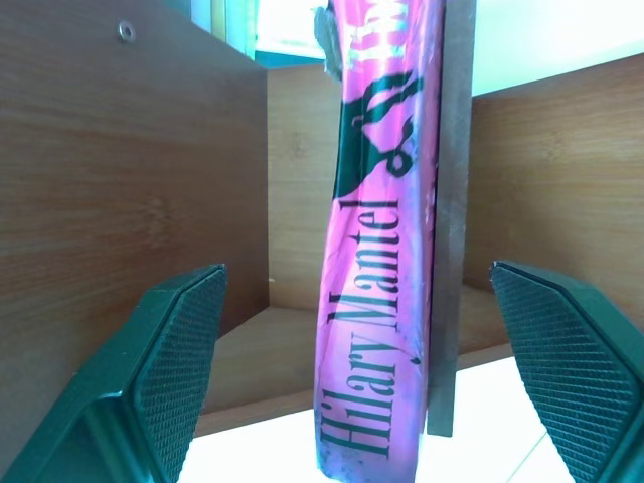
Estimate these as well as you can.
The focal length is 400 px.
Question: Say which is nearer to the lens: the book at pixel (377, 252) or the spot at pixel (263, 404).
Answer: the book at pixel (377, 252)

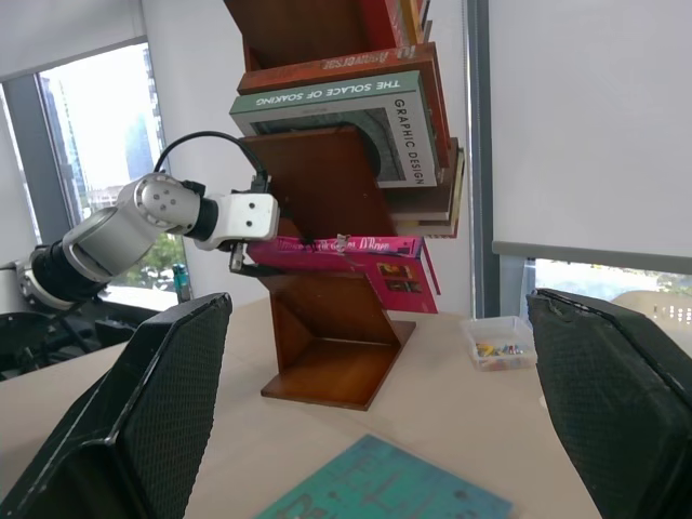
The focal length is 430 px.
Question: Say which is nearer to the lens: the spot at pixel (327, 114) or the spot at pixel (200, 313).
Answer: the spot at pixel (200, 313)

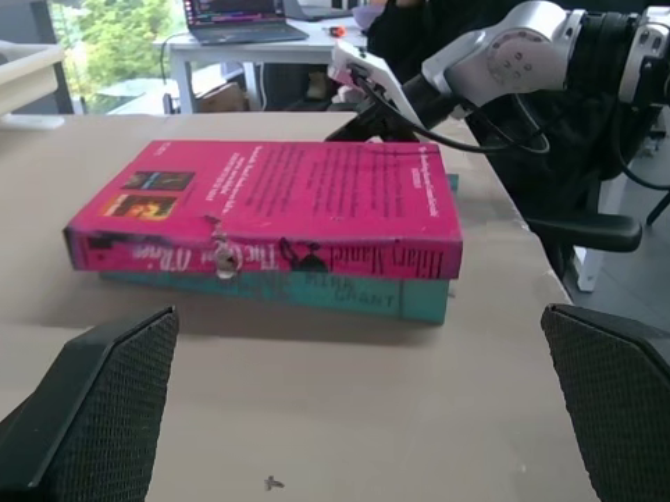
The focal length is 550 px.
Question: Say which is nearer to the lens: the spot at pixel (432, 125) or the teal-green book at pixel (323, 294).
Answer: the teal-green book at pixel (323, 294)

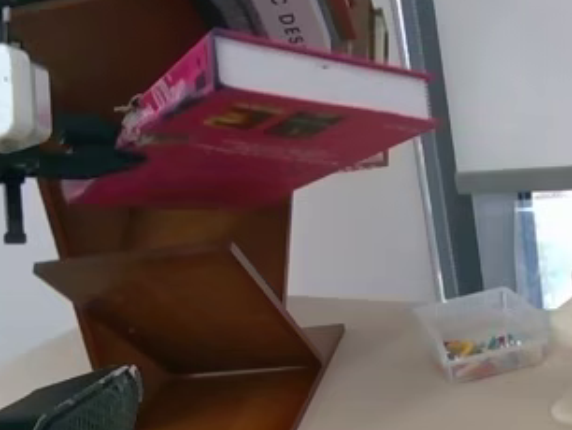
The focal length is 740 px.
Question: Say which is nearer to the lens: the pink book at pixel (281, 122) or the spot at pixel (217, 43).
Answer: the spot at pixel (217, 43)

